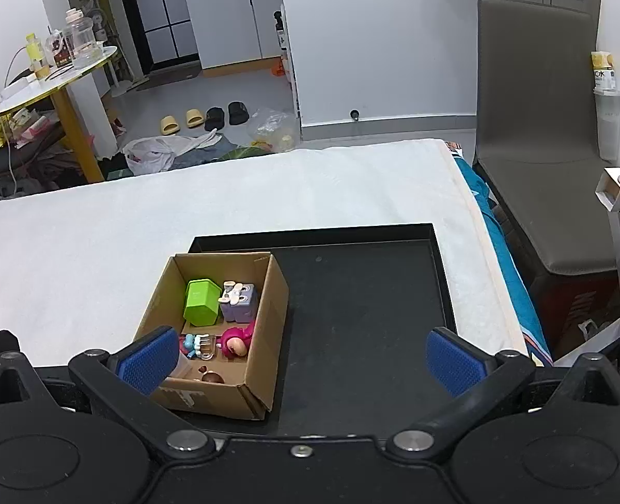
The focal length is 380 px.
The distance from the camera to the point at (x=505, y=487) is 1.7 inches.
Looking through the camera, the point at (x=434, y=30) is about 55.2 inches away.
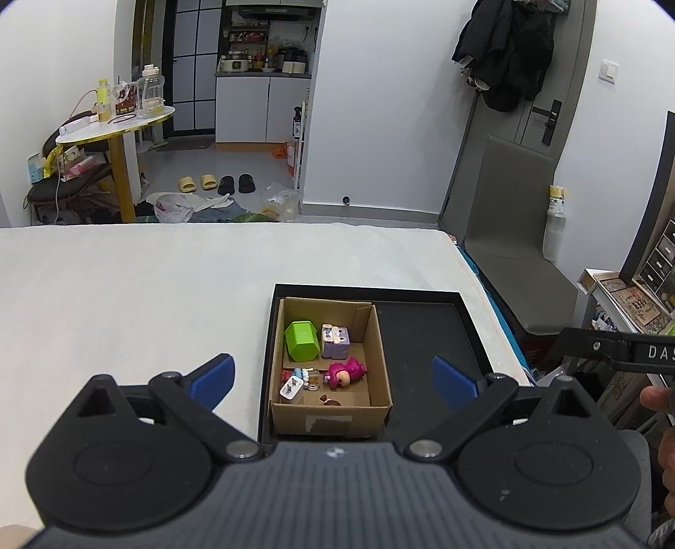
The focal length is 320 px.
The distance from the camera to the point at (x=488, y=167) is 34.5 inches.
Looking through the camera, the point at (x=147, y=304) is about 22.2 inches away.
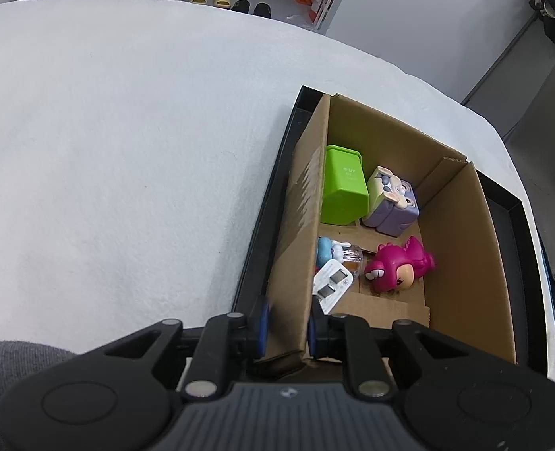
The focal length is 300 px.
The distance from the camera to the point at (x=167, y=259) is 8.2 inches.
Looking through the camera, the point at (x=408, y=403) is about 2.0 inches away.
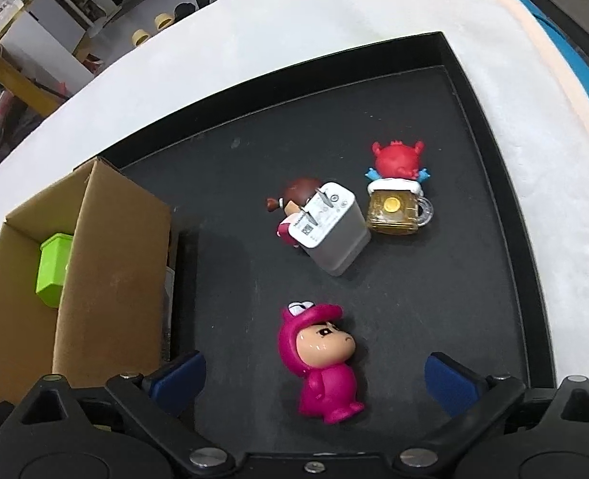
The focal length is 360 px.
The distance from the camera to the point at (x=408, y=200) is 7.4 inches.
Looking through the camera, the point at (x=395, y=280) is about 7.6 inches away.
